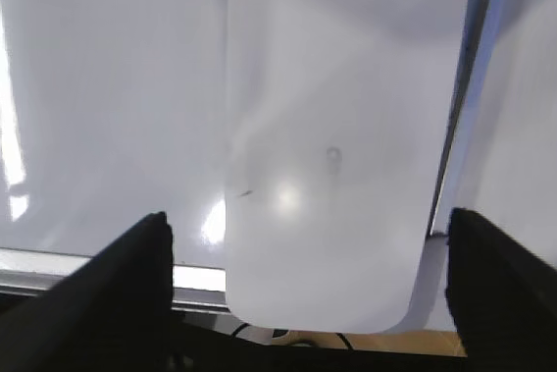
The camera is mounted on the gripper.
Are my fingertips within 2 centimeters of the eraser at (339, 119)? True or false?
False

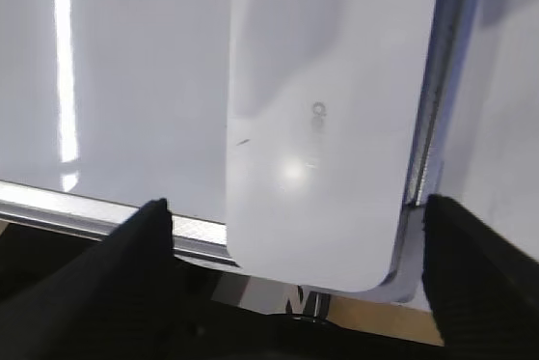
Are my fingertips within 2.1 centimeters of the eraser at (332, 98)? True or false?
False

